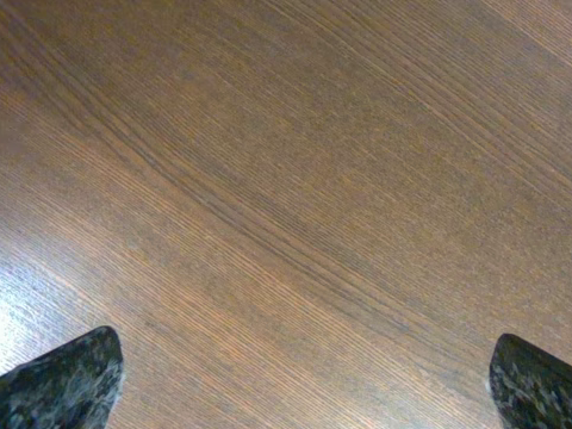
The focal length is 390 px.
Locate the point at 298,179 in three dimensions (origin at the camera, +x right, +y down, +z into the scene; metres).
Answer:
(0.010, -0.028, 0.307)

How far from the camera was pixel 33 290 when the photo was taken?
1.002ft

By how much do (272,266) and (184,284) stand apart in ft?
0.23

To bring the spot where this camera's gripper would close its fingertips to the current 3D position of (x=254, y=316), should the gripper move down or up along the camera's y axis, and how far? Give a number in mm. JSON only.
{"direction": "down", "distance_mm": 44}

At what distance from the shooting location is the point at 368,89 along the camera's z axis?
0.31 m

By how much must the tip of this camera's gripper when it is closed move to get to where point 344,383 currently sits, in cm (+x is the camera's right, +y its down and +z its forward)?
(4.0, 9.6, 20.0)

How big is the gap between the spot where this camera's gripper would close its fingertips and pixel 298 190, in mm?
218

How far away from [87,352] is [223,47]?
0.28 meters

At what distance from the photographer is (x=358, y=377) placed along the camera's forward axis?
294 mm

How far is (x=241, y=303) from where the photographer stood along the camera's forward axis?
0.30m

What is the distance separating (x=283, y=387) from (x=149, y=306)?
0.12 m

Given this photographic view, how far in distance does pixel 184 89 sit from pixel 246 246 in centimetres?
13.4

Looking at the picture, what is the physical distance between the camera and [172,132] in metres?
0.31

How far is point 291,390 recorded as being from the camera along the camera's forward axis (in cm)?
29.5

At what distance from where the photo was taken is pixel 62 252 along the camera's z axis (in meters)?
0.31

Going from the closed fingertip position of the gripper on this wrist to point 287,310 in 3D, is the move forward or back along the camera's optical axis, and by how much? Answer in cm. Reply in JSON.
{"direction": "forward", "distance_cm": 20.4}

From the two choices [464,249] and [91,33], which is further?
[91,33]

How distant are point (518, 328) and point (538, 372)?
0.863ft

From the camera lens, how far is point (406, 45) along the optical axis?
0.31m

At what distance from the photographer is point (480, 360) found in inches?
11.50

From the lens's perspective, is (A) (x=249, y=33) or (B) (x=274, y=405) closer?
(B) (x=274, y=405)

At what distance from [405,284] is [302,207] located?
0.332 ft

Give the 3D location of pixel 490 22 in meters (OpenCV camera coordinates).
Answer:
(0.171, -0.161, 0.310)

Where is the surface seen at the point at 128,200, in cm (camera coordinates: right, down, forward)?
(-12.2, -1.1, 30.9)
